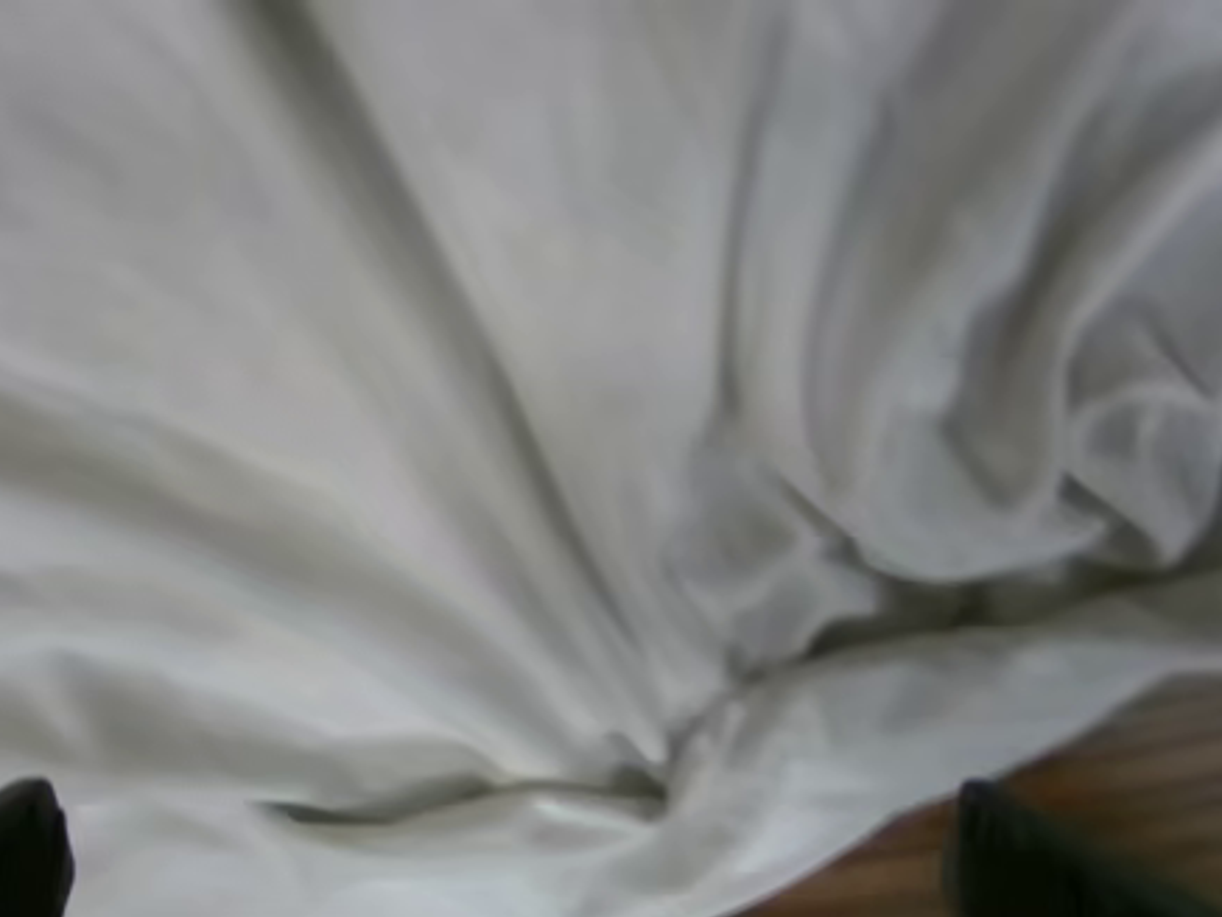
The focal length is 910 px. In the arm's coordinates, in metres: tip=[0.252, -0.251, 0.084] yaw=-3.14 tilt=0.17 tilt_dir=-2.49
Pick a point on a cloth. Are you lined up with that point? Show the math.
Cloth: pixel (496, 443)
Going straight down, the gripper lands at: (447, 509)
Error right in the image: about 0.009 m
Error up in the image: about 0.013 m
Image right, in the arm's axes = (cos(yaw), sin(yaw)) = (cos(-3.14), sin(-3.14)) = (-1.000, -0.002)
Image up, in the arm's axes = (-sin(yaw), cos(yaw)) = (0.002, -1.000)
Move = error right * image right + error up * image up = 0.009 * (-1.000, -0.002) + 0.013 * (0.002, -1.000) = (-0.009, -0.013) m
New position = tip + move = (0.252, -0.251) + (-0.009, -0.013) = (0.243, -0.264) m
Distance to move = sqrt((-0.009)^2 + (-0.013)^2) = 0.016 m
Lined up (within 0.02 m)? 0.016 < 0.02, so yes
